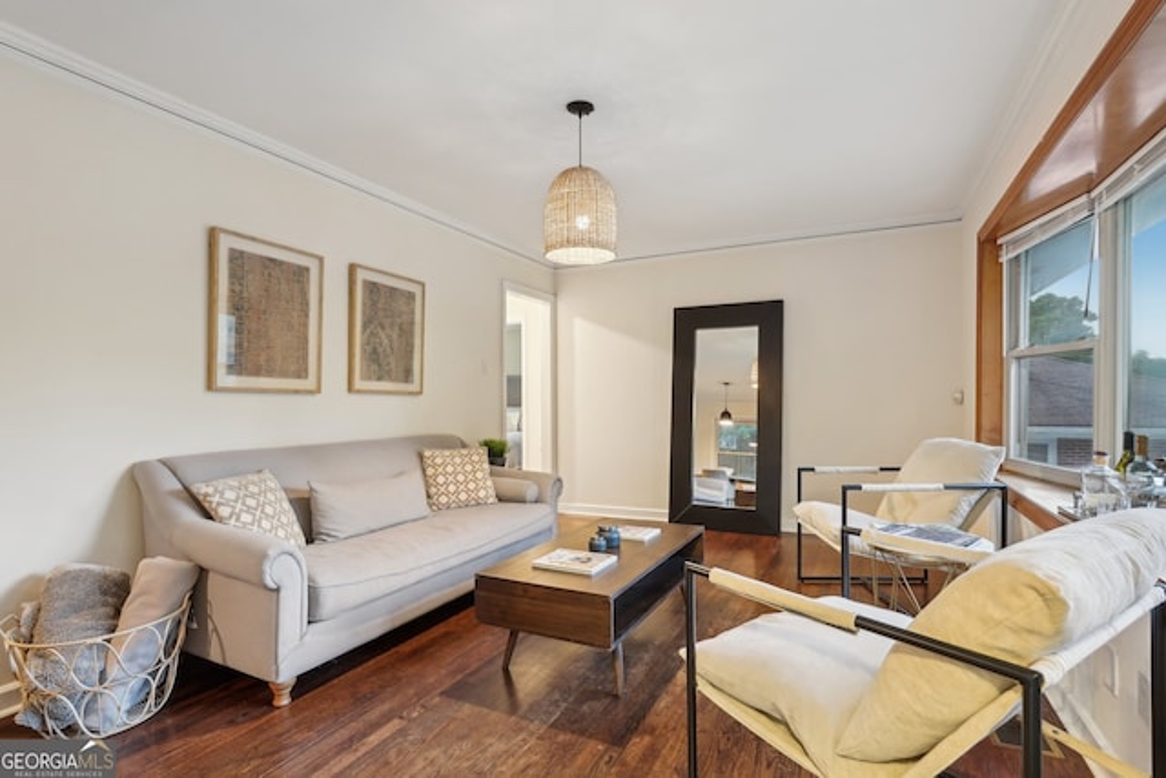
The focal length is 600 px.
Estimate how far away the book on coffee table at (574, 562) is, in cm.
241.6
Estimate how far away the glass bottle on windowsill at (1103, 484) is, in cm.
187.9
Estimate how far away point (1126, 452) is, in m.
1.85
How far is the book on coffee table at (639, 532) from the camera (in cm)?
293.0
